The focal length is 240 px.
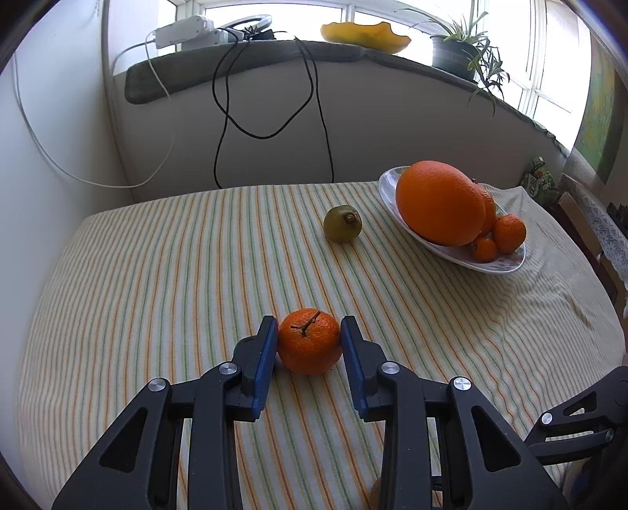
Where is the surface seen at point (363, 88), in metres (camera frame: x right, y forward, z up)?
(0.099, 0.353, 0.317)

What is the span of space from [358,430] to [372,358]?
0.191ft

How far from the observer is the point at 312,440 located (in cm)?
10.1

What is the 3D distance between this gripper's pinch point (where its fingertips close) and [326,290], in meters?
0.047

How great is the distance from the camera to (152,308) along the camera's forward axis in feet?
0.489

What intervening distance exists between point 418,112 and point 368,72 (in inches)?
5.64

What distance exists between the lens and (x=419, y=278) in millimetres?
185

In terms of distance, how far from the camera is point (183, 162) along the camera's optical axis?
378 millimetres

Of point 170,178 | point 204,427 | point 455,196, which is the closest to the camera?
point 204,427

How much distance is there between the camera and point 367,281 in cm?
18.1

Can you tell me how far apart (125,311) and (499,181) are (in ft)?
3.075

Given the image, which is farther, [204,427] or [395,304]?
[395,304]

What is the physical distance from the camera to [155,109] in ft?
0.948

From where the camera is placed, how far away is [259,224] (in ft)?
0.711

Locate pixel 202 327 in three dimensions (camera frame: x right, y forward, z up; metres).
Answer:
(-0.071, 0.146, -0.044)

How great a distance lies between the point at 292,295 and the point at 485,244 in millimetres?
181

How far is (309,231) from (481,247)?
6.46 inches

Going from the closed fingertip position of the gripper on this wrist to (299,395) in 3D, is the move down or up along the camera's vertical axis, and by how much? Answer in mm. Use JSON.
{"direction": "down", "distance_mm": 41}

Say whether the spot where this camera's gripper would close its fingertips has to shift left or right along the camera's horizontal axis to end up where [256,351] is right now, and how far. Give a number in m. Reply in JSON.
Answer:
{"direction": "left", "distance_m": 0.021}

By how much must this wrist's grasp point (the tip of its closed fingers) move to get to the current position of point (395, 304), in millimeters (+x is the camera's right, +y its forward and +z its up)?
(63, 37, 3)

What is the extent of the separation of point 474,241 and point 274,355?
0.670 ft

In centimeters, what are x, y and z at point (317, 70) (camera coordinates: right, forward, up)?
(1.3, 31.6, 32.5)

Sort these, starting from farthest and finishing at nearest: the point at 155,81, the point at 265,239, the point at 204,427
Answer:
the point at 155,81, the point at 265,239, the point at 204,427

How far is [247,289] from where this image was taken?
0.556 feet

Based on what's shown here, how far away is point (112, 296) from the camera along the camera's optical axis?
0.495ft

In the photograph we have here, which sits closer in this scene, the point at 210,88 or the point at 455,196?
the point at 455,196

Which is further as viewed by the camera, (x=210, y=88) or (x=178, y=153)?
(x=178, y=153)
